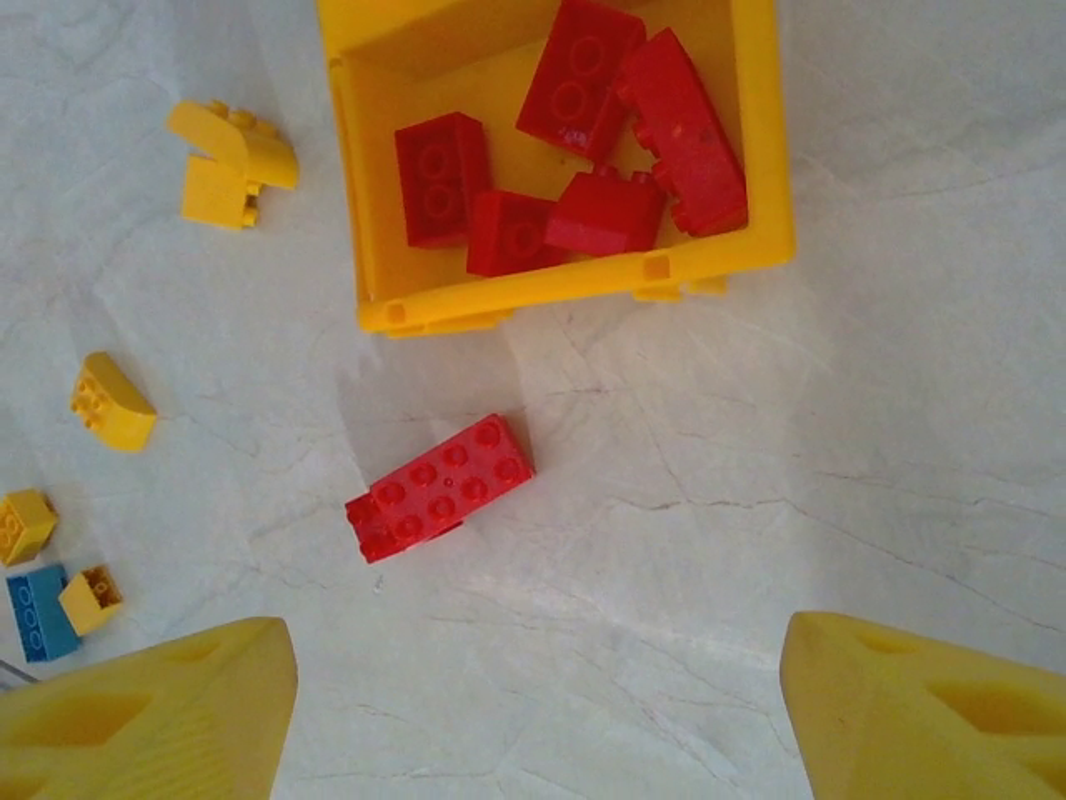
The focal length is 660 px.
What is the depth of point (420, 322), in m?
0.22
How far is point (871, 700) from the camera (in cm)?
7.0
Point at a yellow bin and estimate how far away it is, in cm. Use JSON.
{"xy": [408, 62], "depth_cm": 26.6}
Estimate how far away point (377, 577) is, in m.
0.34
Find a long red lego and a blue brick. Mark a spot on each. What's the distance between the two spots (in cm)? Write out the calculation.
Long red lego: pixel (697, 167), depth ≈ 21.2 cm
Blue brick: pixel (45, 632), depth ≈ 45.0 cm
Difference across the image ≈ 45.5 cm
Depth difference = 45.0 - 21.2 = 23.8 cm
Straight-line distance = sqrt(difference across the image^2 + depth difference^2) = sqrt(45.5^2 + 23.8^2) = 51.3 cm
